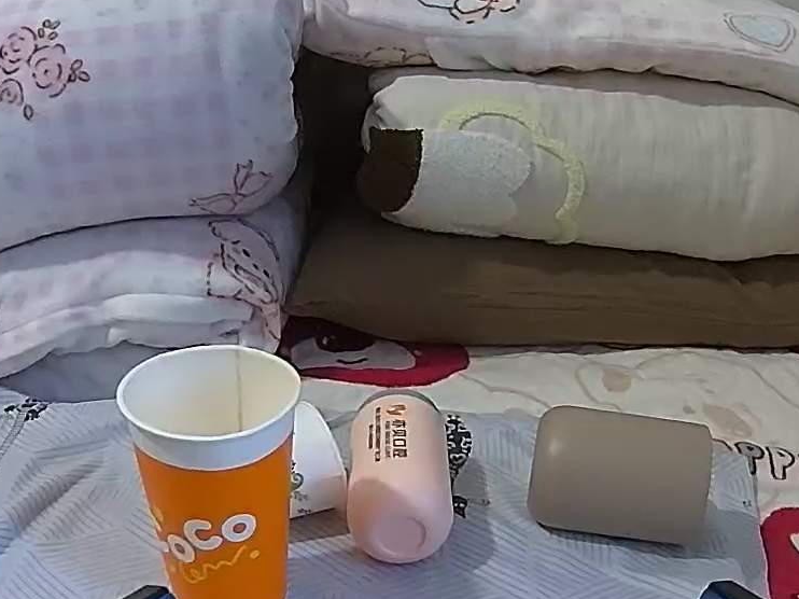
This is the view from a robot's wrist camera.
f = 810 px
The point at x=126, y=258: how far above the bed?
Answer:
106 millimetres
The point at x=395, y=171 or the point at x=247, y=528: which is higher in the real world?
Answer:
the point at x=395, y=171
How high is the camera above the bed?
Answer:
301 millimetres
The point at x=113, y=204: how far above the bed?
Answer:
148 millimetres
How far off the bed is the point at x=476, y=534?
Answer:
0 millimetres
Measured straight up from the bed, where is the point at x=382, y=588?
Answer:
0 millimetres
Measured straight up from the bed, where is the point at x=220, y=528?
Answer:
82 millimetres
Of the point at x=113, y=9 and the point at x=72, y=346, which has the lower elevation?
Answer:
the point at x=72, y=346
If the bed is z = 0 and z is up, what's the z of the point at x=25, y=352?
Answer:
40 millimetres
